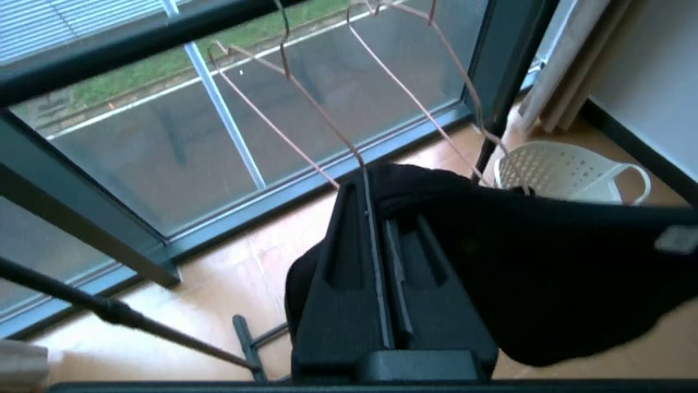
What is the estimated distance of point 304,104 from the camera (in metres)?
1.238

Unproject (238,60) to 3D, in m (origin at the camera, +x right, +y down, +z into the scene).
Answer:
(-0.300, -0.375, 0.993)

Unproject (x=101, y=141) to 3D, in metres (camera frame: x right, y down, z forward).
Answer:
(-0.674, -0.147, 0.977)

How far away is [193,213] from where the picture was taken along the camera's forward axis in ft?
4.542

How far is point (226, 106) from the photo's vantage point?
1.083 meters

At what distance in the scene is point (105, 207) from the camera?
1063mm

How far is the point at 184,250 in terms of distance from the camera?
4.523 ft

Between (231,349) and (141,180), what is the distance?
64.6cm

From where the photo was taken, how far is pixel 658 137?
1307 mm

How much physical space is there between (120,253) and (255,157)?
535 millimetres

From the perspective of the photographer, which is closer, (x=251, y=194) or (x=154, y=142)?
(x=154, y=142)

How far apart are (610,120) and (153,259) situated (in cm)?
189.4

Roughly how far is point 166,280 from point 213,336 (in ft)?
0.900

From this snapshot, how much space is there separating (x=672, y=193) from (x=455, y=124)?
2.878 feet

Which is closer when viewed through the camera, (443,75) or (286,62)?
(286,62)

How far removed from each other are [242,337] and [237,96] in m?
0.800

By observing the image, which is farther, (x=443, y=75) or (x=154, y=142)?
(x=443, y=75)

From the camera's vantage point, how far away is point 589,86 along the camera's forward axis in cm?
140.0

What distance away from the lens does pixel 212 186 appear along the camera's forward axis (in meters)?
1.326

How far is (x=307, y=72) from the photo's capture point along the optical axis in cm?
114.0

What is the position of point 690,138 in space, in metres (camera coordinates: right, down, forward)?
(1.192, -0.194, 1.219)
